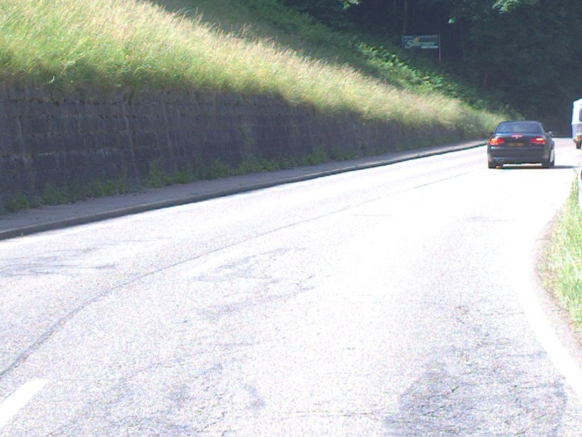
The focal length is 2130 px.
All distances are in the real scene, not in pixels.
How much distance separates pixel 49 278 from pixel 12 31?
15.1 meters

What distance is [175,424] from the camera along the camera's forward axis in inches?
417

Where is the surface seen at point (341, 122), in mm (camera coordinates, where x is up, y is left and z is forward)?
(2937, -1564, 66016)

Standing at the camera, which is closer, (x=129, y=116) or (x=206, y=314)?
(x=206, y=314)

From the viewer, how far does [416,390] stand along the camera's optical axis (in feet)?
39.3

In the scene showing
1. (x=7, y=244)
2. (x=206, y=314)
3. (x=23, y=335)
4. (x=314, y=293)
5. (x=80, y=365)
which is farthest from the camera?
(x=7, y=244)

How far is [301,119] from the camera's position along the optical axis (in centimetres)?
5920

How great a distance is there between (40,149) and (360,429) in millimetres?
24663

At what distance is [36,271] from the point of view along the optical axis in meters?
20.9

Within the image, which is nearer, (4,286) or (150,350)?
(150,350)

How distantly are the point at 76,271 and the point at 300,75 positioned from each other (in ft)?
129

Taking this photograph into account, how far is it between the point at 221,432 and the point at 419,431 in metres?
0.97

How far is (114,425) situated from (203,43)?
3849 centimetres

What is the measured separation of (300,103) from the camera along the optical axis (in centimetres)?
5955

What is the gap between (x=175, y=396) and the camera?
11742mm

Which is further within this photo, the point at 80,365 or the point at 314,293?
the point at 314,293

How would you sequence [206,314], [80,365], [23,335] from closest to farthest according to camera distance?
[80,365] < [23,335] < [206,314]

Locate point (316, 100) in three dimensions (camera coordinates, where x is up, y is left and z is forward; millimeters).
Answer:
(3429, -744, 62480)

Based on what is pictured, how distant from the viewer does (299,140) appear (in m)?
58.2

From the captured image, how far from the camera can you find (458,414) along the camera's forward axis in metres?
11.0

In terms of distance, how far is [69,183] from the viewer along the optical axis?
35.4 meters

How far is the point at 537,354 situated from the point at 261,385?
2266 mm

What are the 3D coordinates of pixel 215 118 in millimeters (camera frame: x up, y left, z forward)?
(2253, 1710, 48231)
